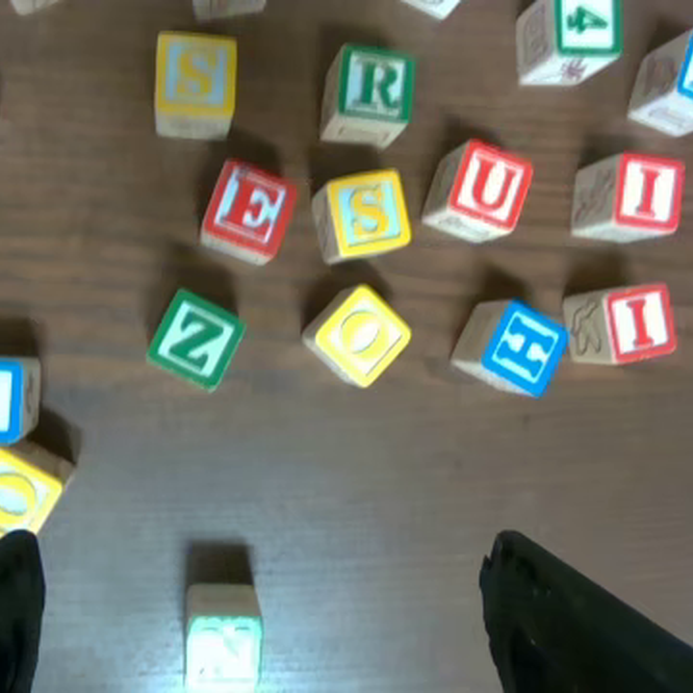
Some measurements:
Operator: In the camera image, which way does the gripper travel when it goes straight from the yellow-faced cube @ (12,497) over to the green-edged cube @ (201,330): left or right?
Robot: Right.
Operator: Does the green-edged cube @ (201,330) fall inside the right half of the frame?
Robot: No.
